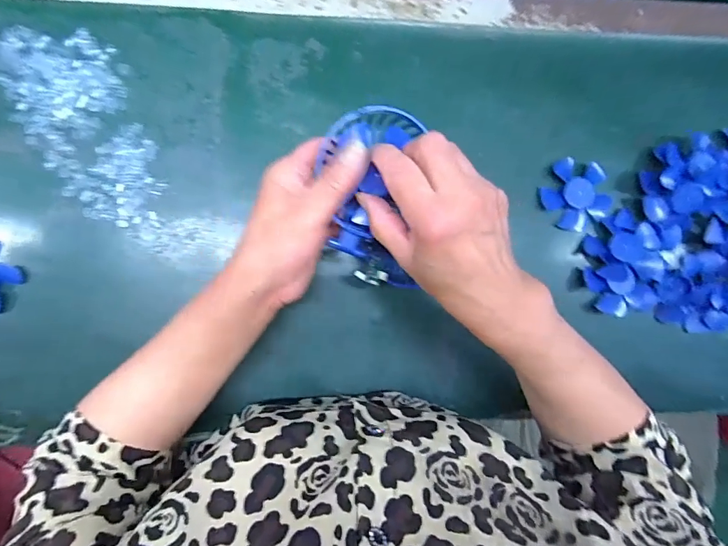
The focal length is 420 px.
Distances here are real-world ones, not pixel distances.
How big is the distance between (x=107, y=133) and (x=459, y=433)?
0.401 m

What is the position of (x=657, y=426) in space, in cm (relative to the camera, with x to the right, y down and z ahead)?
(22.8, 11.9, 33.6)

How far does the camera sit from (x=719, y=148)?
448 mm

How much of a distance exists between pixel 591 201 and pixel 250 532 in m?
0.421

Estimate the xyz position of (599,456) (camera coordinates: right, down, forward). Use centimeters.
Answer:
(18.1, 14.1, 33.3)

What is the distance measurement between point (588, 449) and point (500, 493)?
0.379ft

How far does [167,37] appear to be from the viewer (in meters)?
0.391

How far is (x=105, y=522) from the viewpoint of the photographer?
27.3 cm

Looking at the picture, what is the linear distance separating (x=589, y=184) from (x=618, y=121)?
84mm

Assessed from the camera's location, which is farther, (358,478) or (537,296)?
(537,296)

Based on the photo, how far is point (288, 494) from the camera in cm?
25.3

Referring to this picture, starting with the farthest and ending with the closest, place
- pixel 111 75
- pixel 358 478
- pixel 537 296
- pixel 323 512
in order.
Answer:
pixel 111 75 → pixel 537 296 → pixel 358 478 → pixel 323 512

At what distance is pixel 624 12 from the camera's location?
43.4 cm

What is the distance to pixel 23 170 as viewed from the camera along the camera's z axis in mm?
375

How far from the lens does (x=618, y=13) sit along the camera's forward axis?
17.14 inches

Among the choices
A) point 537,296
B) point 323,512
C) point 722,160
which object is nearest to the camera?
point 323,512

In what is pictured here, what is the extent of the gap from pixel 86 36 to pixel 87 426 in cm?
34.4

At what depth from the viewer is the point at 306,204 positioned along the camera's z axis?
0.275 m

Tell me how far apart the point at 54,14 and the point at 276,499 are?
0.456 metres

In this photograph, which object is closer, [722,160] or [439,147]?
[439,147]

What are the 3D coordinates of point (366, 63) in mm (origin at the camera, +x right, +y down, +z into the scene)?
(2, -204, 411)

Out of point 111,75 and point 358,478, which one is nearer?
point 358,478

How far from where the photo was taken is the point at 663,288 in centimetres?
44.8
